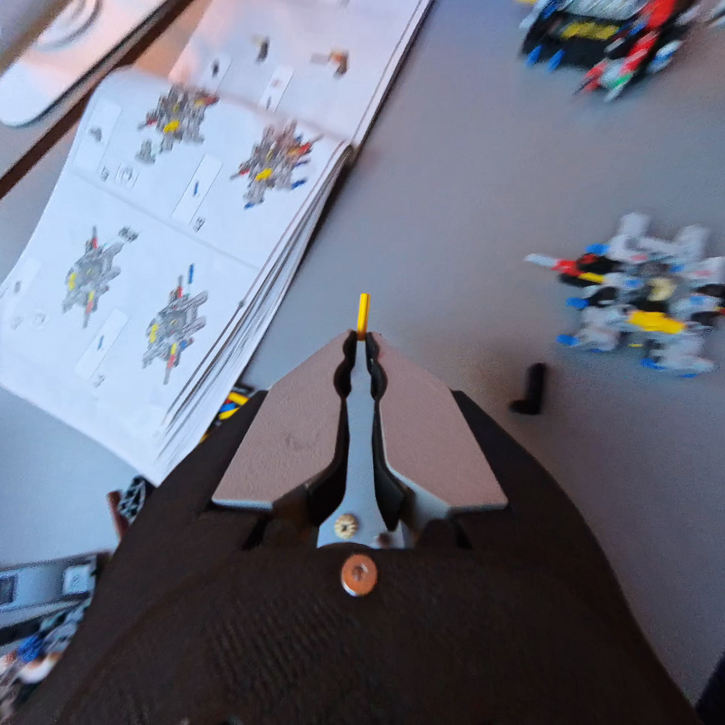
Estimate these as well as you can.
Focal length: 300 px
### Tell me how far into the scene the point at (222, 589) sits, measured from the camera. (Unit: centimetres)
4.8cm

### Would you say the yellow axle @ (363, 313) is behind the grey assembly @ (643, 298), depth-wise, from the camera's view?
No

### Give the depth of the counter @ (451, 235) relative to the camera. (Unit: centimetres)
21.2cm

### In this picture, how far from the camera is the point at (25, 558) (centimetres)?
19.8cm

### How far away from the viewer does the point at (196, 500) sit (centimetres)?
6.5cm

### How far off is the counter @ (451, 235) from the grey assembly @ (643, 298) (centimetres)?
11.8cm

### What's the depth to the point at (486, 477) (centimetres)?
6.9cm

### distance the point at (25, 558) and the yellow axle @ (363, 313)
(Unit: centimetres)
27.1cm

